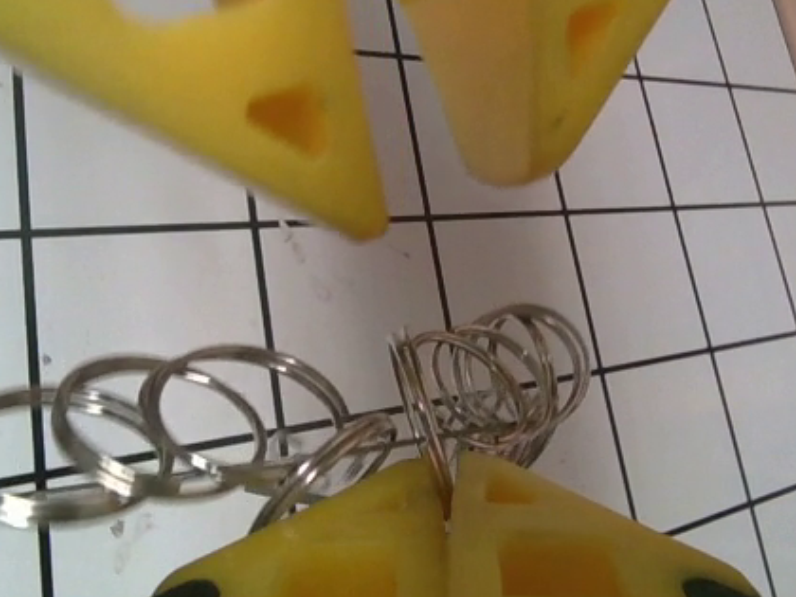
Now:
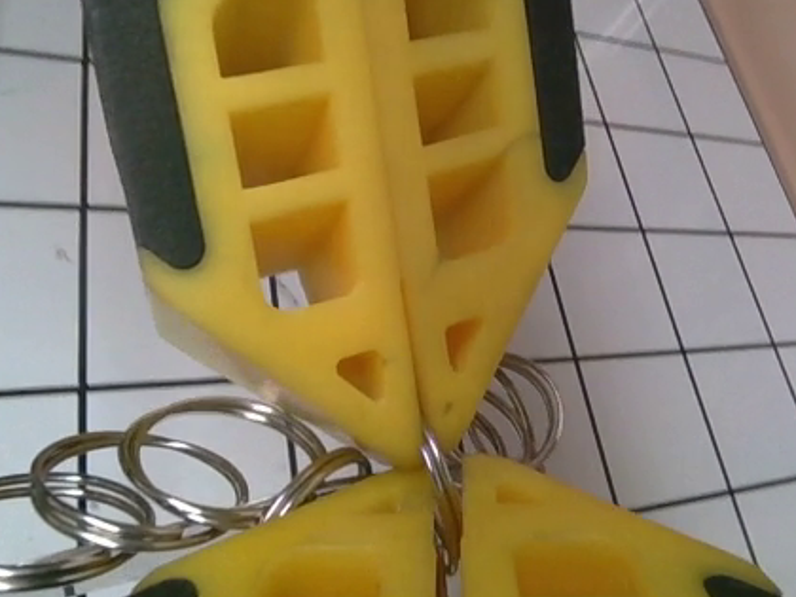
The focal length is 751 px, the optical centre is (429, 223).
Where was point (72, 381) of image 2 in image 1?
[14, 227]
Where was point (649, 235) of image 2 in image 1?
[646, 84]
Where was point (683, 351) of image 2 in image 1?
[673, 208]
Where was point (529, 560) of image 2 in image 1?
on the gripper
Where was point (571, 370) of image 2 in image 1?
[560, 224]
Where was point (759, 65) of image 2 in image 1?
out of view
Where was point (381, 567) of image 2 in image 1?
on the gripper
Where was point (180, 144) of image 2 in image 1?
moved
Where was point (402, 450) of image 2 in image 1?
moved
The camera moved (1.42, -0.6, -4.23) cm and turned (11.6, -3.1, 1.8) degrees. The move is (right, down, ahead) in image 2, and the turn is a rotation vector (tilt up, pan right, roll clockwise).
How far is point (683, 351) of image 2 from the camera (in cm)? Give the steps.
Same point in image 1: (673, 208)
Lens distortion: small
Without the rotation = (673, 208) rotated by (-11.6, 3.1, -1.8) degrees = (725, 354)
Parallax in x = 725 - 683 = 42 px
Pixels from centre = 725 - 429 = 296 px
Depth = (focal length * move right - pixels from centre * move ahead) / parallax = (751 * 1.42 - 296 * (-4.23)) / 42 = (1066.42 - (-1252.08)) / 42 = 2318.5 / 42 = 55.2 cm
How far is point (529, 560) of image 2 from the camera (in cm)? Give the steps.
Same point in image 1: it moves with the camera, so can't triangulate
Depth ~ 6.9 cm
